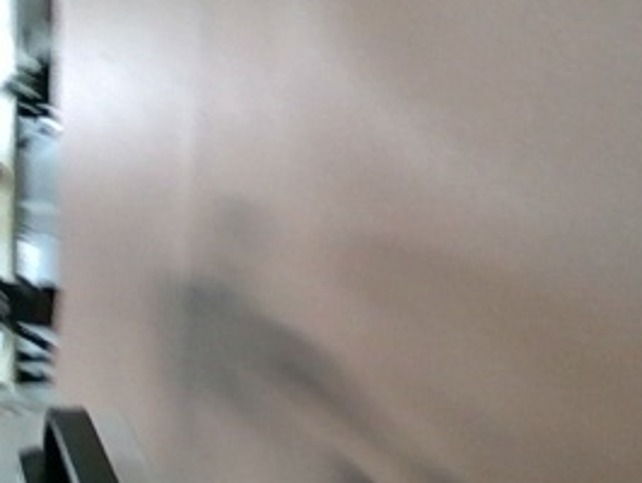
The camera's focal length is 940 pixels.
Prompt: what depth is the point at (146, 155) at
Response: 87.3 cm

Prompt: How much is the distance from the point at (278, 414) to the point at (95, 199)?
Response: 63.3 cm

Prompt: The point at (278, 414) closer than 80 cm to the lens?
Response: yep

